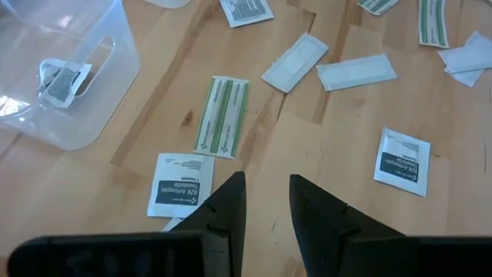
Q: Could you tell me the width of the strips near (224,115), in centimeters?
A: I'd put it at 4.0 cm.
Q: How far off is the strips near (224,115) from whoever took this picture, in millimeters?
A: The depth is 251 mm.
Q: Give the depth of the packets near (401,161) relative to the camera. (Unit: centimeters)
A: The camera is 24.1 cm from the packets near (401,161).
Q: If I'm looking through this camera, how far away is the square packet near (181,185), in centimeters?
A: It's about 22.1 cm away.
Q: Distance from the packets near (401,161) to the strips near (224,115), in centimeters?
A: My estimate is 18.0 cm.
